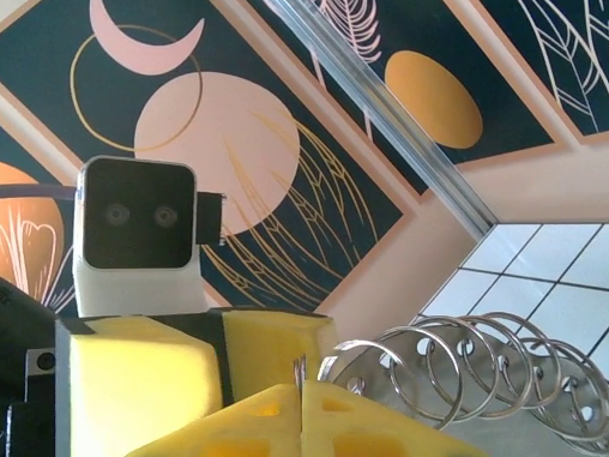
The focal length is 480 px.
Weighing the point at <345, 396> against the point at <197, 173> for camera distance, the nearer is the point at <345, 396>.
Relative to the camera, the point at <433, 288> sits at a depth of 822 mm.
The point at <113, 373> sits 99 mm from the camera.
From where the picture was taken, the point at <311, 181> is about 767 mm away.
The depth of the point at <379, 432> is 70 mm.
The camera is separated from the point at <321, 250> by 772 mm.
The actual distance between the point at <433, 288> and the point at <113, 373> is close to 773 mm.
